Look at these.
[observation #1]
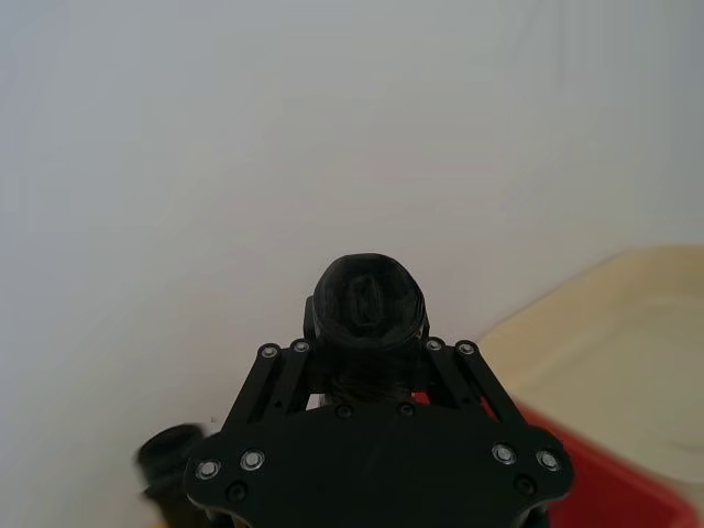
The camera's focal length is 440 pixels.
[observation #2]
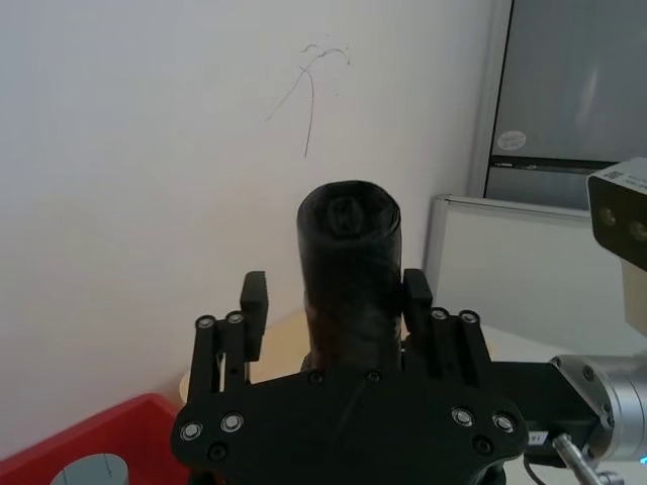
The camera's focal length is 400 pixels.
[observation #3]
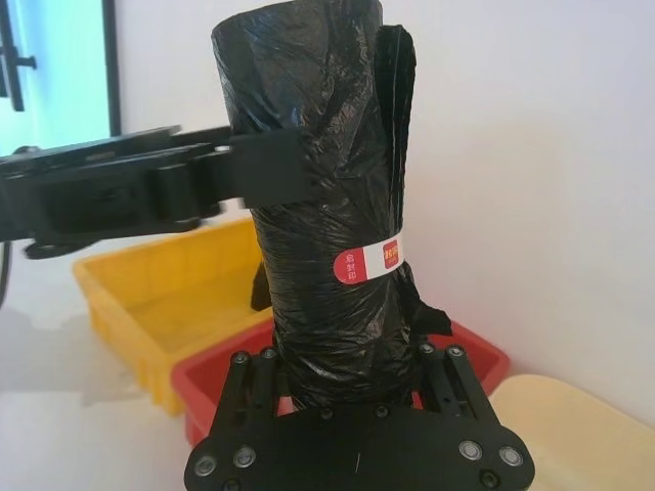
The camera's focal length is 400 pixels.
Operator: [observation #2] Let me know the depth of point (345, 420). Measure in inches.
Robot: 4.1 inches
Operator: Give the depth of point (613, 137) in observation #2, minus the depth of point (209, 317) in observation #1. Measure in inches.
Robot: 24.4 inches
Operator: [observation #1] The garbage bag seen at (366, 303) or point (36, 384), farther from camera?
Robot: Point (36, 384)
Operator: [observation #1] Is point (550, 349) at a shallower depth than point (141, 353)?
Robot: Nope
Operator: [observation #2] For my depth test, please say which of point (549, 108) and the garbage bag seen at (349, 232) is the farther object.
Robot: Point (549, 108)
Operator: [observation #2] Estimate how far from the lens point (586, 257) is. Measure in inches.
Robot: 31.0 inches
